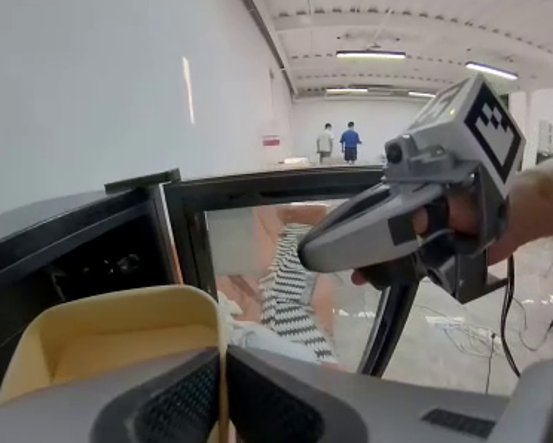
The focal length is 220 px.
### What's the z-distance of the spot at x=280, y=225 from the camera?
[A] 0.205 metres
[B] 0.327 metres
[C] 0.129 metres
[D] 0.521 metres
B

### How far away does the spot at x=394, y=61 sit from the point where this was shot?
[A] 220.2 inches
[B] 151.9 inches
B

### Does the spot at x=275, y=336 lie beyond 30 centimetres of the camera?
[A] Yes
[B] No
A

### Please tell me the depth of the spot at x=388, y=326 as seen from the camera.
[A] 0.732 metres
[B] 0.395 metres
B

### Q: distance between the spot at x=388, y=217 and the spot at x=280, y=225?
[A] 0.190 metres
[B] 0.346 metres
A

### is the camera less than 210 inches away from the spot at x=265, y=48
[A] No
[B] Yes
B

